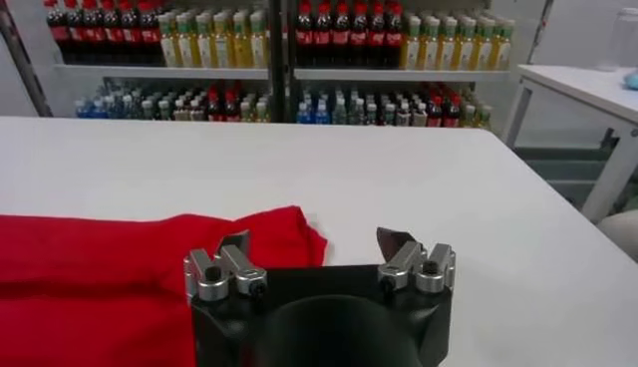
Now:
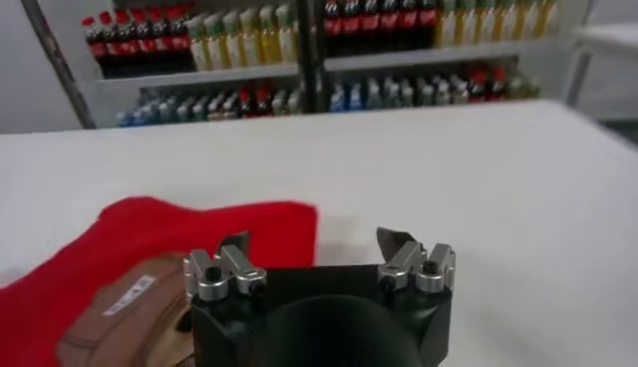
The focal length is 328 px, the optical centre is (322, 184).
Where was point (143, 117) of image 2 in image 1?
[104, 107]
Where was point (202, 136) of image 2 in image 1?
[163, 134]
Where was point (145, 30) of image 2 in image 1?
[113, 19]
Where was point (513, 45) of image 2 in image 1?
[469, 73]
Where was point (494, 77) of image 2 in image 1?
[451, 100]
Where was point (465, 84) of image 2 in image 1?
[424, 104]
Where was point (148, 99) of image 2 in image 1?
[111, 89]
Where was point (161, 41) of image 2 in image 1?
[130, 32]
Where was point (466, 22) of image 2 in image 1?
[428, 47]
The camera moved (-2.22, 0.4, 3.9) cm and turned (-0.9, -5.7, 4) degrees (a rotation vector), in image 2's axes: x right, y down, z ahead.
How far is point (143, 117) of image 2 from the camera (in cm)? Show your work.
In image 1: (104, 107)
Lens distortion: small
Corrected for the turn = (104, 107) rotated by (0.9, 5.7, -4) degrees = (143, 120)
Shift in y = 120 - 117 = 3 px, too small to triangulate
Depth by eye ≈ 143.6 cm
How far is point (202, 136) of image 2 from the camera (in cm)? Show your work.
In image 1: (163, 134)
Lens distortion: small
Corrected for the turn = (163, 134) rotated by (0.9, 5.7, -4) degrees = (198, 141)
Shift in y = 141 - 136 = 5 px, too small to triangulate
Depth by eye ≈ 55.2 cm
